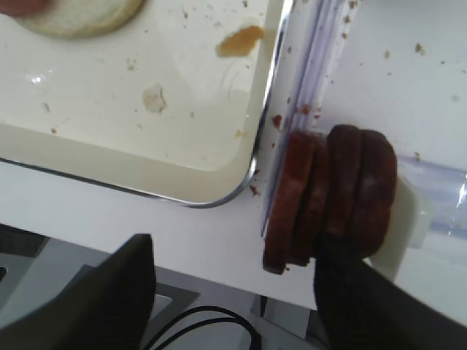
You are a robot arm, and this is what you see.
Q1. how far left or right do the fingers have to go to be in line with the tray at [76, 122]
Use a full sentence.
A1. The lateral offset of the tray at [76, 122] from the gripper fingertips is 8.6 cm left.

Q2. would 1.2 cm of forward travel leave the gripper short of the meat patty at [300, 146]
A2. yes

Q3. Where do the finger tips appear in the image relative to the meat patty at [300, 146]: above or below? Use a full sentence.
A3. In the image, the finger tips are below the meat patty at [300, 146].

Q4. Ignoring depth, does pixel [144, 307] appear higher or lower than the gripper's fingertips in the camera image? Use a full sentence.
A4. In the camera image, pixel [144, 307] appears lower than the gripper's fingertips.

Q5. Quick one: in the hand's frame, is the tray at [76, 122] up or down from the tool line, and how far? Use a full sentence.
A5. The TCP, moving up or down in the gripper frame to center on the tray at [76, 122], needs to go 2.4 cm up.

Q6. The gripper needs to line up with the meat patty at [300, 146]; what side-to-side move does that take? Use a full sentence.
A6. The TCP must translate sideways to align with the meat patty at [300, 146], by 2.4 cm right.

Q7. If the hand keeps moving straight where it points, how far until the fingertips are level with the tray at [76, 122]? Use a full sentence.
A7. Depth-wise, along the approach, the tray at [76, 122] lies in front of the fingers by 9.3 cm.

